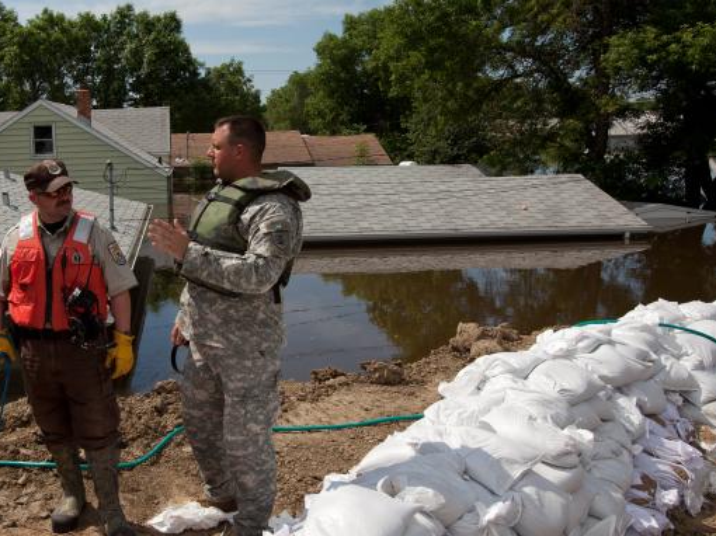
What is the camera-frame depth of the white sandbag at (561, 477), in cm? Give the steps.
Edges: (531, 469), (585, 474)
True span across the view ≈ 20.5 cm
Span in pixels = √((585 − 531)² + (474 − 469)²) = 54 px
Focal length ≈ 710 px
Depth = focal length × true span ÷ span in pixels = 710 × 20.5 ÷ 54 = 269.5 cm
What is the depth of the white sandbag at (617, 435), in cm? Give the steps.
Edges: (595, 428), (639, 438)
True span across the view ≈ 21.3 cm
Span in pixels = √((639 − 595)² + (438 − 428)²) = 45 px
Depth = focal length × true span ÷ span in pixels = 710 × 21.3 ÷ 45 = 336.1 cm
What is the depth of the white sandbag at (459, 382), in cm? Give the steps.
Edges: (442, 397), (485, 368)
True span across the view ≈ 26.9 cm
Span in pixels = √((485 − 442)² + (397 − 368)²) = 52 px
Depth = focal length × true span ÷ span in pixels = 710 × 26.9 ÷ 52 = 367.3 cm
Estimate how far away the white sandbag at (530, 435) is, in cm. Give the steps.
Edges: (486, 415), (579, 461)
True span across the view ≈ 41.5 cm
Span in pixels = √((579 − 486)² + (461 − 415)²) = 104 px
Depth = focal length × true span ÷ span in pixels = 710 × 41.5 ÷ 104 = 283.3 cm
